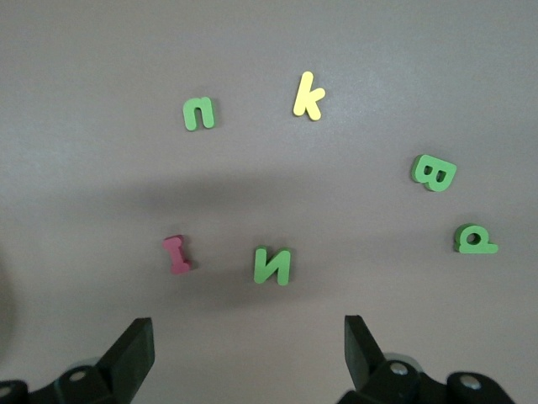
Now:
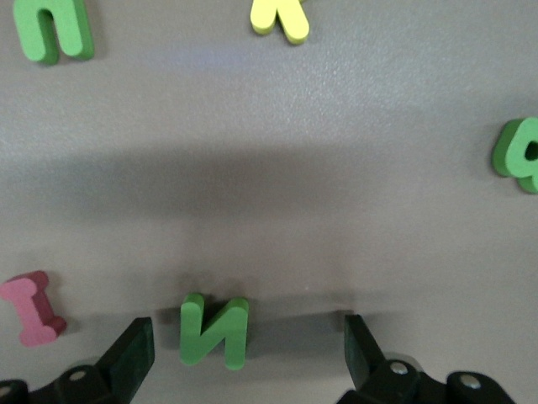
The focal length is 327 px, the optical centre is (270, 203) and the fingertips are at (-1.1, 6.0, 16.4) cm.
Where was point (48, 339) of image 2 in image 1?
[185, 270]
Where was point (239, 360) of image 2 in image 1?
[286, 280]
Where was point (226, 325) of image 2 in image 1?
[279, 260]
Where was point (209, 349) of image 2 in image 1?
[270, 274]
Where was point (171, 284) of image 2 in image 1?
[249, 240]
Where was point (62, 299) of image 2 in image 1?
[190, 250]
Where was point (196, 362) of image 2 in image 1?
[262, 281]
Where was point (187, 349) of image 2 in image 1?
[257, 274]
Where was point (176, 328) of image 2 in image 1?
[251, 265]
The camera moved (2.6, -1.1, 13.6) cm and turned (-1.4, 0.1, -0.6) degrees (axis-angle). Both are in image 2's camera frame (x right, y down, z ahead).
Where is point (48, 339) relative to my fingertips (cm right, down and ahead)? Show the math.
Match in image 1: (185, 270)
Lens distortion: small
Without the rotation = (185, 270) rotated by (1.4, -0.1, 0.6) degrees = (184, 261)
Disparity in x = 184 - 48 = 136 px
Pixels from centre = 184 - 270 = -86 px
Depth = (focal length * move right - pixels from centre * move ahead) / disparity = (327 * 2.6 - (-86) * 13.6) / 136 = (850.2 - (-1169.6)) / 136 = 2019.8 / 136 = 14.9 cm
Right of the camera: about -10.3 cm
Down from the camera: about 6.3 cm
From the fingertips = (right, down, depth) - fingertips = (-10.3, 6.3, 14.9) - (-1.1, 6.0, 16.4) = (-9.2, 0.3, -1.5) cm
Between the fingers? no
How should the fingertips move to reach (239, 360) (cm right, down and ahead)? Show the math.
Match in image 1: (286, 280)
Lens distortion: small
Without the rotation = (286, 280) rotated by (1.4, -0.1, 0.6) degrees = (285, 272)
Disparity in y = 272 - 360 = -88 px
Pixels from centre = 272 - 203 = 69 px
Depth = (focal length * move down - pixels from centre * move ahead) / disparity = (327 * (-1.1) - 69 * 13.6) / (-88) = (-359.7 - 938.4) / (-88) = -1298.1 / (-88) = 14.8 cm
Right of the camera = (x - centre x) * depth / focal length = (239 - 270) * 14.8 / 327 = -1.4 cm
Down from the camera = (y - centre y) * depth / focal length = (360 - 203) * 14.8 / 327 = 7.1 cm
From the fingertips = (right, down, depth) - fingertips = (-1.4, 7.1, 14.8) - (-1.1, 6.0, 16.4) = (-0.3, 1.1, -1.6) cm
Between the fingers? maybe
